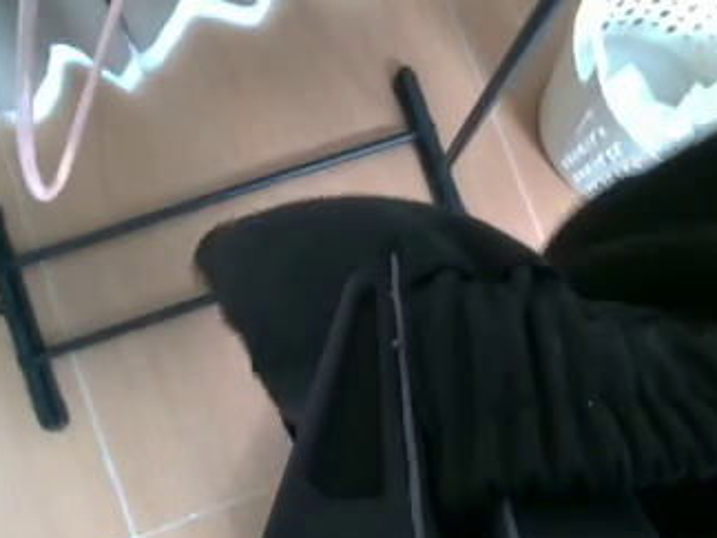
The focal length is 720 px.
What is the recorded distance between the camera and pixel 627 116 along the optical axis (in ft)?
4.421

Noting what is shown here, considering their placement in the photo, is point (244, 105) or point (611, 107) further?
point (244, 105)

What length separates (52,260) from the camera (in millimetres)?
1238

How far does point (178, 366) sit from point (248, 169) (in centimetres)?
36.7

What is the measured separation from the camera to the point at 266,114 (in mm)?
1318

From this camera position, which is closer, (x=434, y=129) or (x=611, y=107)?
(x=611, y=107)

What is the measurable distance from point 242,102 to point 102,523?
0.763 metres

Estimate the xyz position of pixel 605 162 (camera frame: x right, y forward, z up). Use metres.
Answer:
(0.391, 1.149, 0.168)

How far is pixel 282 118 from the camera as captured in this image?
4.327ft

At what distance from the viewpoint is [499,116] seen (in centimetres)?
135.5

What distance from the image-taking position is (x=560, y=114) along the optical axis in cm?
119.6

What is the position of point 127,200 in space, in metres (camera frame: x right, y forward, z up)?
(-0.401, 1.268, 0.118)

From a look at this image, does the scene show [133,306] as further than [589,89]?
Yes

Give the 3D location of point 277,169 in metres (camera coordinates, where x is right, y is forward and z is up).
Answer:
(-0.143, 1.301, 0.176)

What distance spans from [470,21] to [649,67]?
1.133ft

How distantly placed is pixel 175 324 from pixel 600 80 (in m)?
0.773

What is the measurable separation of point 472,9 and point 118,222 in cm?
76.1

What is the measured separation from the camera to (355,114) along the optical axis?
133.2cm

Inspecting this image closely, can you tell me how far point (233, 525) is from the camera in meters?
1.199

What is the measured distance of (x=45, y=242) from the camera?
1.242 m

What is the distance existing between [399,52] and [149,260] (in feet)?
1.941
